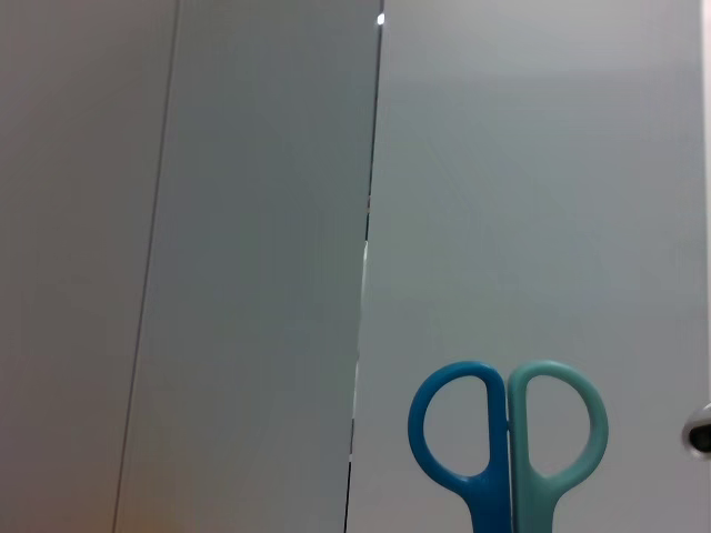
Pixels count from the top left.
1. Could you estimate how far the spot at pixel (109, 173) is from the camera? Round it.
The spot at pixel (109, 173) sits about 0.49 metres away.
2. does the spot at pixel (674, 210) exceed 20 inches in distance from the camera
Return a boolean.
true
